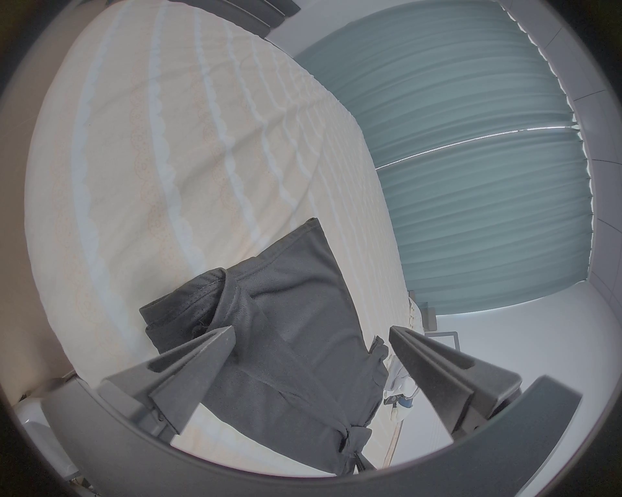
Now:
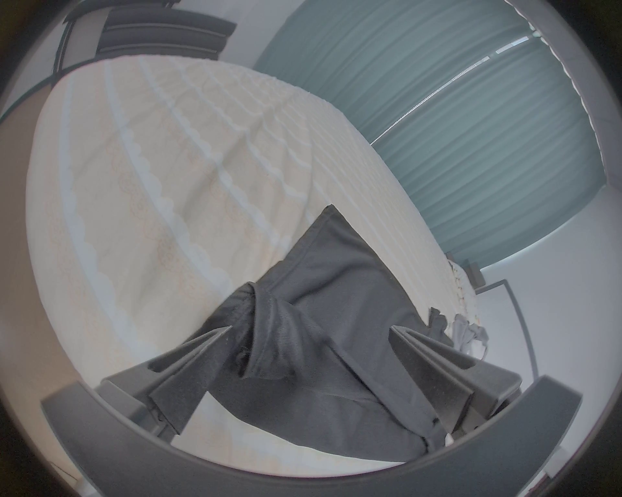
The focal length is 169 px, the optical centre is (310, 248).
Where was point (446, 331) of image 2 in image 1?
[385, 361]
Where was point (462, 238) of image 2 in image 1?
[428, 282]
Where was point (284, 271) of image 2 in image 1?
[254, 267]
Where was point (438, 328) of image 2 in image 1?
[377, 356]
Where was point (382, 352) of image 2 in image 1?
[319, 362]
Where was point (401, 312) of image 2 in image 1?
[347, 332]
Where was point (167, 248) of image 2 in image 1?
[158, 215]
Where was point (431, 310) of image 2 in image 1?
[376, 338]
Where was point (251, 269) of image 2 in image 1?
[225, 256]
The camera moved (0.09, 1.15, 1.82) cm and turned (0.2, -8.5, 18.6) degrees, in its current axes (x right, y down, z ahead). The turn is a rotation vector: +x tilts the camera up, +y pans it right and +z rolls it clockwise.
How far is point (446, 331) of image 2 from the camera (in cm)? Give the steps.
In image 1: (385, 361)
Lens distortion: too large to triangulate
Depth ≈ 48.3 cm
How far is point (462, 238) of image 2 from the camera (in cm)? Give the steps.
In image 1: (428, 282)
Lens distortion: too large to triangulate
Depth ≈ 132.2 cm
